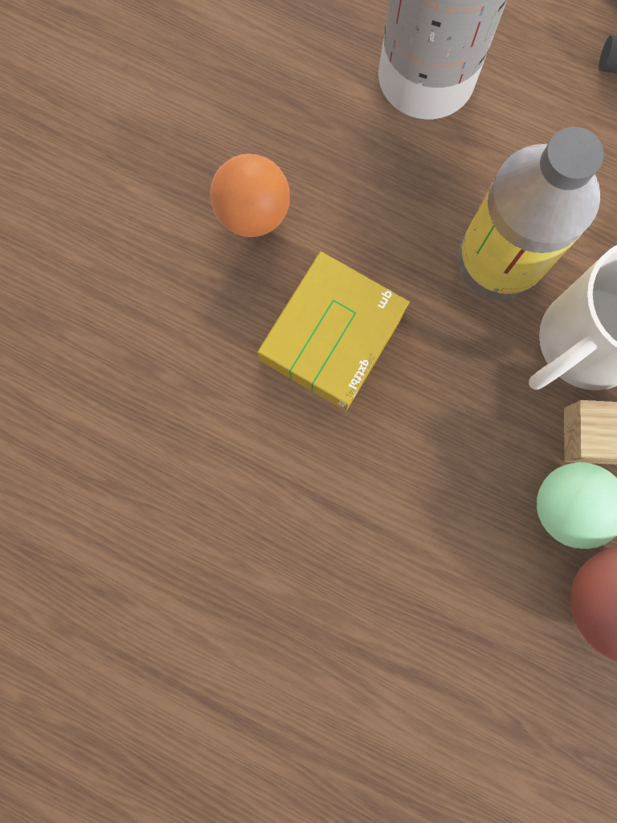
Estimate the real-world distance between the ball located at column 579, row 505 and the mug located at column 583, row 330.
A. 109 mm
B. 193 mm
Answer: A. 109 mm
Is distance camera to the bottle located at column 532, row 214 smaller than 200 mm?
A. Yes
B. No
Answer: B. No
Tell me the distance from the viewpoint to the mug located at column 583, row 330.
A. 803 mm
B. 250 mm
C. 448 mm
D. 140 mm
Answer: C. 448 mm
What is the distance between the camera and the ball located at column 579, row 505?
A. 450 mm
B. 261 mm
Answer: A. 450 mm
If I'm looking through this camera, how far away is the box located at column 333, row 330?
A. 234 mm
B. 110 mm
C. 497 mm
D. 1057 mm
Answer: C. 497 mm
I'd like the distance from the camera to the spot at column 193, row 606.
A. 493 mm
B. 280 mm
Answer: A. 493 mm
